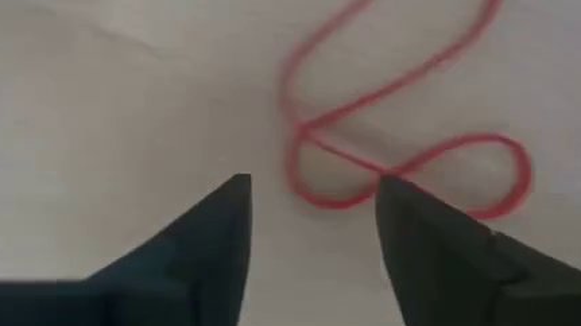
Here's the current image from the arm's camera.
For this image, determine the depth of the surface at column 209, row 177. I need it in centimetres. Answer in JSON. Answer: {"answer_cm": 12.9}
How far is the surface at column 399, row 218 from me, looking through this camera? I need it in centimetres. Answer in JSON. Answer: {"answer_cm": 9.4}
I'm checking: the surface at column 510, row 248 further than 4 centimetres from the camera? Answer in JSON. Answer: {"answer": true}
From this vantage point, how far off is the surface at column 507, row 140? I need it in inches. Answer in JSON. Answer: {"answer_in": 5.0}
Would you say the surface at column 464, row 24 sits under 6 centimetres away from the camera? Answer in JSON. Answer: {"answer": false}
